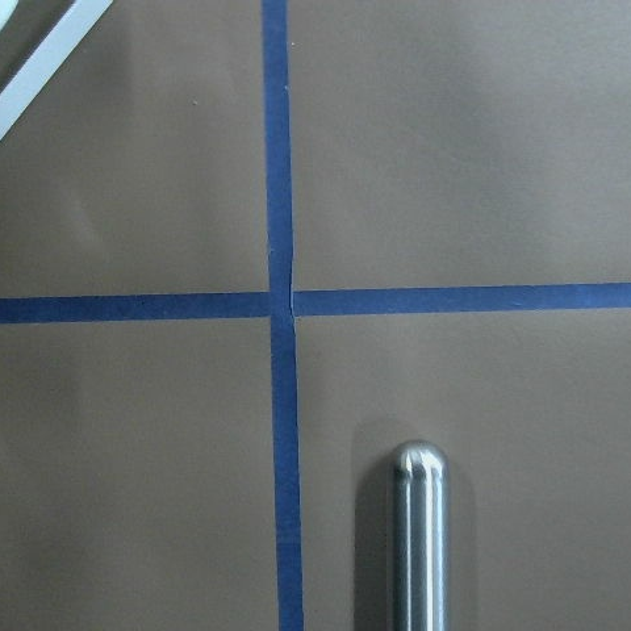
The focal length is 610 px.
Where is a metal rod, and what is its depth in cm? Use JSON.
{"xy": [418, 472], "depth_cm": 23.7}
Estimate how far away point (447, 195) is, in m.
0.240
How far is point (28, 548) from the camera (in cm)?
23.8
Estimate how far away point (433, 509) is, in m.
0.235
